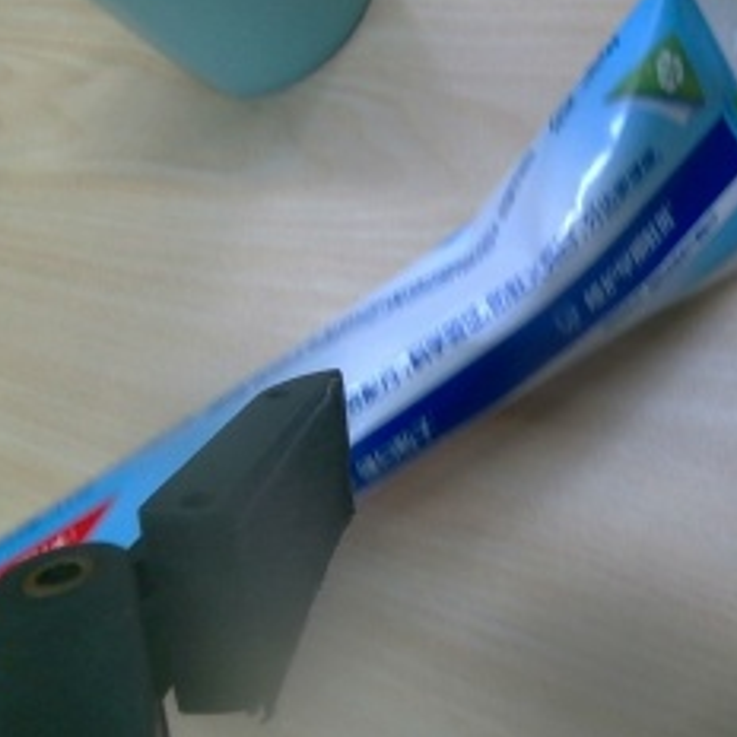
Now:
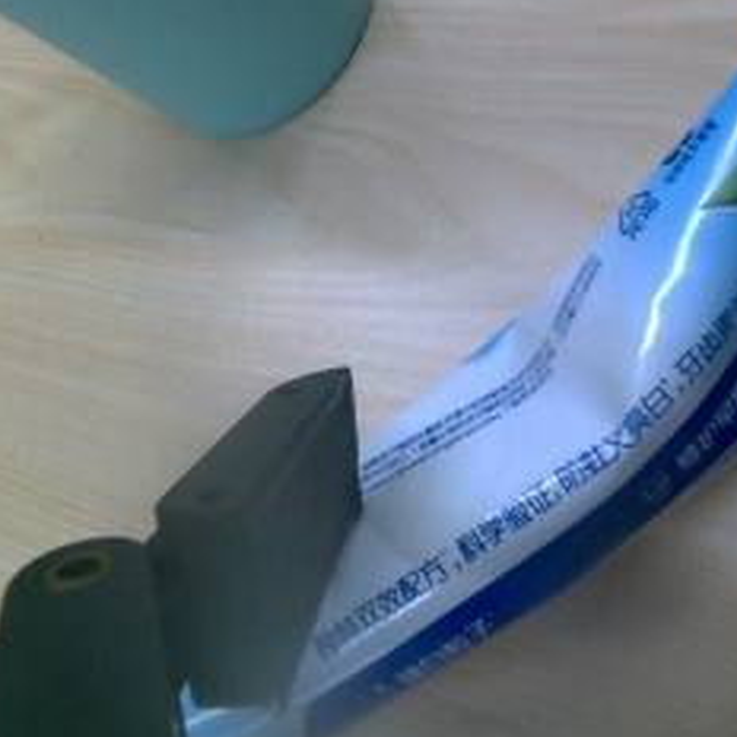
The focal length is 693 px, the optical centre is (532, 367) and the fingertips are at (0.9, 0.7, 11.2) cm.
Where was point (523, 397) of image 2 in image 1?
[472, 266]
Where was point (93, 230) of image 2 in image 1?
[126, 173]
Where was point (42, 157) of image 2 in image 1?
[85, 115]
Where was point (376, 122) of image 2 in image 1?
[372, 80]
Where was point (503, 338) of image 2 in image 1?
[463, 230]
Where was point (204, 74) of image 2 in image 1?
[229, 33]
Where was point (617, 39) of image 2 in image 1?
[575, 12]
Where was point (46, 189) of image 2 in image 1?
[86, 140]
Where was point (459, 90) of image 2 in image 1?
[442, 54]
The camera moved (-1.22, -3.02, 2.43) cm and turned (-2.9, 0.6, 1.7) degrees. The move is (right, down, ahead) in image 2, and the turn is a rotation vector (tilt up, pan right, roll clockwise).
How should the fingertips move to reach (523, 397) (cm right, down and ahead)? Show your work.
Match in image 1: (472, 266)
Lens distortion: small
Corrected for the turn = (472, 266) rotated by (2.9, -0.6, -1.7) degrees = (461, 232)
Disparity in y = 232 − 397 = -165 px
Pixels from centre = 232 − 367 = -135 px
Depth = (focal length × move down − pixels from centre × move ahead) ÷ disparity = (693 × (-3.02) − (-135) × 2.43) ÷ (-165) = (-2092.86 − (-328.05)) ÷ (-165) = -1764.81 ÷ (-165) = 10.7 cm
Right of the camera = (x − centre x) × depth ÷ focal length = (523 − 532) × 10.7 ÷ 693 = -0.1 cm
Down from the camera = (y − centre y) × depth ÷ focal length = (397 − 367) × 10.7 ÷ 693 = 0.5 cm
Offset = (right, down, depth) − fingertips = (-0.1, 0.5, 10.7) − (0.9, 0.7, 11.2) = (-1.0, -0.2, -0.5) cm
Between the fingers? yes
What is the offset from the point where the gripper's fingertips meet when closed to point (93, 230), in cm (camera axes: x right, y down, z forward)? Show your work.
Match in image 1: (126, 173)
Lens distortion: small
Corrected for the turn = (126, 173) rotated by (2.9, -0.6, -1.7) degrees = (104, 146)
Disparity in y = 146 − 230 = -84 px
Pixels from centre = 146 − 367 = -221 px
Depth = (focal length × move down − pixels from centre × move ahead) ÷ disparity = (693 × (-3.02) − (-221) × 2.43) ÷ (-84) = (-2092.86 − (-537.03)) ÷ (-84) = -1555.83 ÷ (-84) = 18.5 cm
Right of the camera = (x − centre x) × depth ÷ focal length = (93 − 532) × 18.5 ÷ 693 = -11.7 cm
Down from the camera = (y − centre y) × depth ÷ focal length = (230 − 367) × 18.5 ÷ 693 = -3.7 cm
Offset = (right, down, depth) − fingertips = (-11.7, -3.7, 18.5) − (0.9, 0.7, 11.2) = (-12.6, -4.4, 7.3) cm
Between the fingers? no
